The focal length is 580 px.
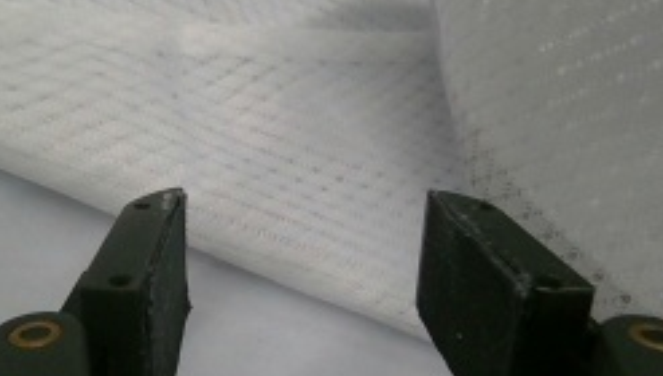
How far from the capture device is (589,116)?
13.8 cm

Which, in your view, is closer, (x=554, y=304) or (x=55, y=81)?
(x=554, y=304)

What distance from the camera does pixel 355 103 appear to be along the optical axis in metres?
0.189

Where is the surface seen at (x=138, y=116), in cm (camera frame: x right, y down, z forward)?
(-5.2, -1.9, 15.3)

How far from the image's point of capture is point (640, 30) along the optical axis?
0.417 ft

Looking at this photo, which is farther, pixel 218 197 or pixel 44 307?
pixel 218 197

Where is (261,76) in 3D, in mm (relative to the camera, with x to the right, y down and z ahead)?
(-22, -33, 178)

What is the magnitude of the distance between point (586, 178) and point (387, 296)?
0.185 feet

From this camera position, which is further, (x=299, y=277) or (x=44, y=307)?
(x=299, y=277)

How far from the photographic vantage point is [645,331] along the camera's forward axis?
0.077 m

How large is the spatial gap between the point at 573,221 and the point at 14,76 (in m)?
0.138

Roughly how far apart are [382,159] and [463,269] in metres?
0.092

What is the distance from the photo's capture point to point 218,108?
0.166m

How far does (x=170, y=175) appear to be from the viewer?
0.149 m

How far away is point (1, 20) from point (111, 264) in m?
0.110

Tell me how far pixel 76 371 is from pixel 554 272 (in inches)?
2.39

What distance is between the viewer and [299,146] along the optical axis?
0.563 ft

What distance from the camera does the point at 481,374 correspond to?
0.085 metres

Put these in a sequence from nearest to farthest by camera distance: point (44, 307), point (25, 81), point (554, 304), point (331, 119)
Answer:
point (554, 304) → point (44, 307) → point (25, 81) → point (331, 119)

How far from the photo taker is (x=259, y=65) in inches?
7.05

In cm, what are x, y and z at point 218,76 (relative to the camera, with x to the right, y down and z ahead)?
(-3.4, -3.3, 17.1)

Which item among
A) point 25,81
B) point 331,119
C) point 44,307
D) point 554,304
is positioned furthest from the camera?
point 331,119
